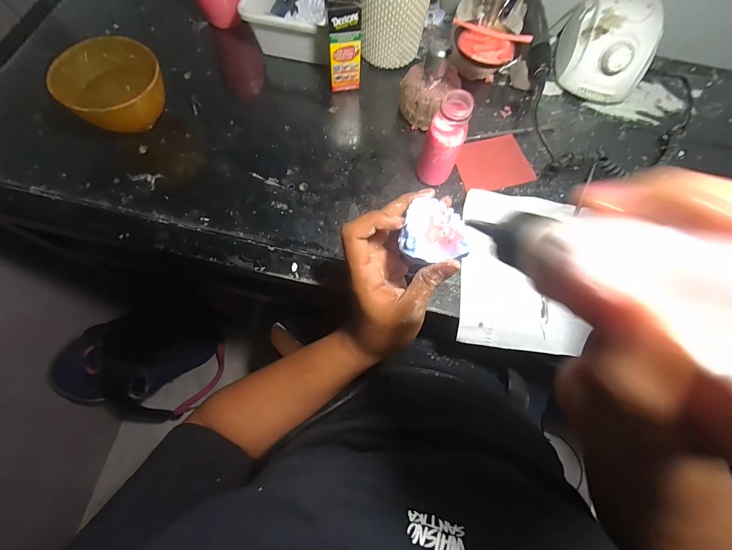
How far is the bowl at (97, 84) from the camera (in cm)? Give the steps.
Edge pixels: (46, 84), (164, 84)
True span ≈ 14.3 cm
Apparent span = 164 - 46 = 118 px
Focal length ≈ 310 px
Depth = focal length * true span / apparent span = 310 * 14.3 / 118 = 37.6 cm
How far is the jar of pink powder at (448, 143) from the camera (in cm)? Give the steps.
Edge pixels: (463, 89), (428, 185)
True span ≈ 11.2 cm
Apparent span = sqrt((463 - 428)^2 + (185 - 89)^2) = 102 px
Depth = focal length * true span / apparent span = 310 * 11.2 / 102 = 34.0 cm
